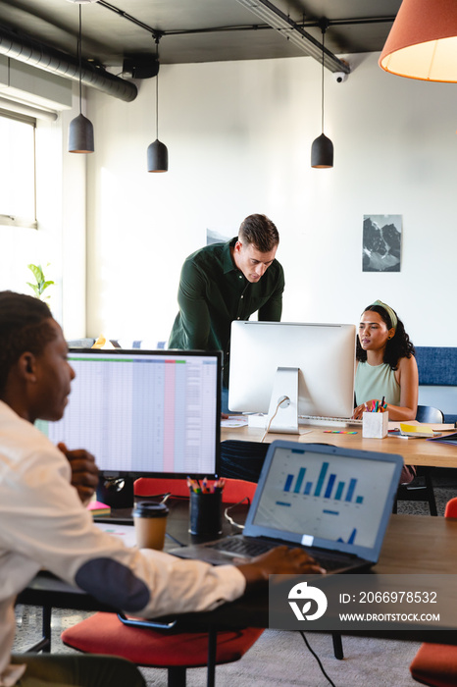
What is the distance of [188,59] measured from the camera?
24.7 feet

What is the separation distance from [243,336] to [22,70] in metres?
4.72

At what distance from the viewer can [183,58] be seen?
7.51 metres

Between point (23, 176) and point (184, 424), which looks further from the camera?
point (23, 176)

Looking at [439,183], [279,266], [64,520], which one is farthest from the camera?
[439,183]

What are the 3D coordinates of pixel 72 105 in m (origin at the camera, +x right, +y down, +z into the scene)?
(-1.51, -2.29, 7.58)

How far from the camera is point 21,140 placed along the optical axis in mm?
7473

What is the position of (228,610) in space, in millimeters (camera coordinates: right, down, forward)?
(1, 457, 1346)

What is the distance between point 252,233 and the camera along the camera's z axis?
3.64 metres

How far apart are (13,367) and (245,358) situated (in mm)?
1992

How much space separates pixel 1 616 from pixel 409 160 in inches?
253

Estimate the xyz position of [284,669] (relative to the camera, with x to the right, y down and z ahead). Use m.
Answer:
(0.21, 1.19, 2.88)

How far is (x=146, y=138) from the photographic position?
782 cm

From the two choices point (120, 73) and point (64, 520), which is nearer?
point (64, 520)

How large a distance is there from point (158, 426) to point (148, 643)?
53 cm

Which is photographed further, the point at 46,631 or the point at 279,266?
the point at 279,266

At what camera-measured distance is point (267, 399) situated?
3258mm

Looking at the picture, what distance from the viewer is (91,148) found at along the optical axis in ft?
20.2

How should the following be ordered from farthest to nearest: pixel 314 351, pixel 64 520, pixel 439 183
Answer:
1. pixel 439 183
2. pixel 314 351
3. pixel 64 520

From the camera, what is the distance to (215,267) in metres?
3.90

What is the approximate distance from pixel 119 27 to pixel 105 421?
5.43 m

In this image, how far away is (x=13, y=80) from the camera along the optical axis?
267 inches

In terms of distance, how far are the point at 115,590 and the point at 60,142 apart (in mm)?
6920
